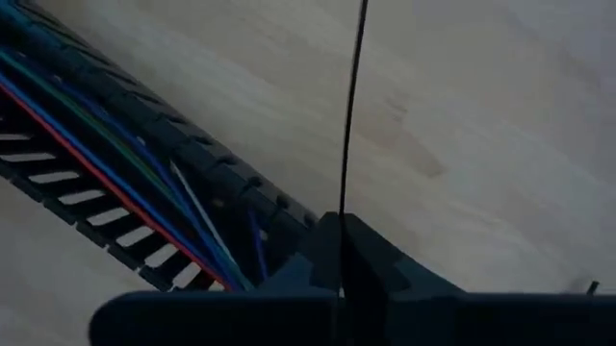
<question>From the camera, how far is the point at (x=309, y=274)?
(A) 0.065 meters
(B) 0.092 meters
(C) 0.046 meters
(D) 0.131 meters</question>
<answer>(A)</answer>
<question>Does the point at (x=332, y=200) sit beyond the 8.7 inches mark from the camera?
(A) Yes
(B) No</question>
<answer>(B)</answer>
